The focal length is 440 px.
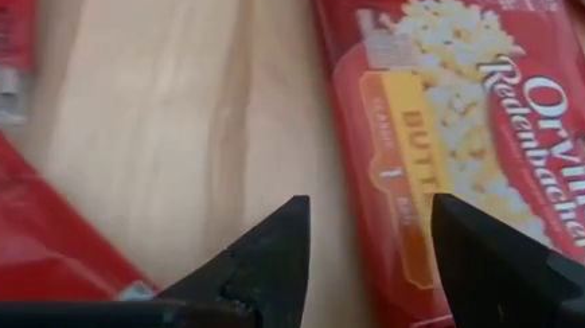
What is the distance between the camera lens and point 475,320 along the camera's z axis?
0.081 m

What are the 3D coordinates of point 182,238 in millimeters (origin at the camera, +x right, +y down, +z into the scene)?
(-26, 18, 108)

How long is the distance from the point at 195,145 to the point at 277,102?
26 mm

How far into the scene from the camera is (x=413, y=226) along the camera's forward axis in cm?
11.1

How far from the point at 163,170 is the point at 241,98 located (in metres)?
0.029

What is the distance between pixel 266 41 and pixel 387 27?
0.037 metres

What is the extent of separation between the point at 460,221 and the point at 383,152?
3.4 cm

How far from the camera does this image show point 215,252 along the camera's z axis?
10.9 cm

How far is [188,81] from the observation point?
0.397 ft

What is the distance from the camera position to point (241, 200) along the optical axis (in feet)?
0.375

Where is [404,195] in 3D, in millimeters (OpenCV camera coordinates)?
(29, 8, 113)

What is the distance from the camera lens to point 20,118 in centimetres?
10.6

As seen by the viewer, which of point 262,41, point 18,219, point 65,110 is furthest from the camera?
point 262,41

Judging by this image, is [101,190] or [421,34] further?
[421,34]

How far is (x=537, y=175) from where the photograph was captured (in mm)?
125

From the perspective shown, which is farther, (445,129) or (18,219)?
(445,129)

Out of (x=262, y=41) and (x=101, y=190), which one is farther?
(x=262, y=41)

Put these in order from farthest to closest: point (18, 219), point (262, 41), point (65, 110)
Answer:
point (262, 41) > point (65, 110) > point (18, 219)

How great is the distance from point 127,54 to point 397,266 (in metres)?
0.090

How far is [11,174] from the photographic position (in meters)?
0.095

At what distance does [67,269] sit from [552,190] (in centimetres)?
12.7

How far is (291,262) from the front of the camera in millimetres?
80

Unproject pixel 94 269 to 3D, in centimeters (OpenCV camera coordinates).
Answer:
(-4.0, 2.1, 9.2)
